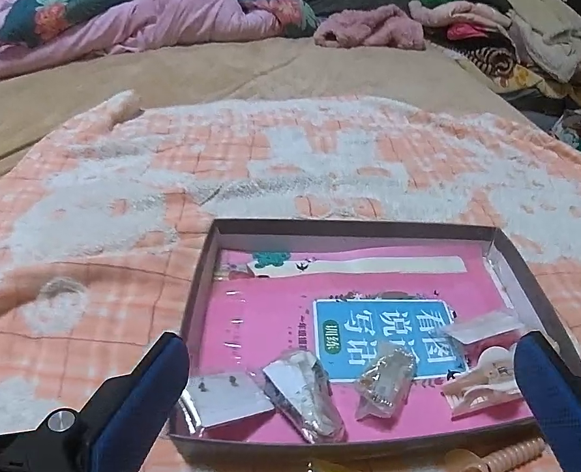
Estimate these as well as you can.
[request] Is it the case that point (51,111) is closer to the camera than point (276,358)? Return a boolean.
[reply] false
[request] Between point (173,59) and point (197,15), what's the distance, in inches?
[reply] 10.1 in
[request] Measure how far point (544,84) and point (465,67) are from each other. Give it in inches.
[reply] 15.7 in
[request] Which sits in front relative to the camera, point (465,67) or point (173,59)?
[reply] point (173,59)
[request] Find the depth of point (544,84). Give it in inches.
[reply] 55.4 in
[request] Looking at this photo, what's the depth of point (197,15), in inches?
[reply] 49.2 in
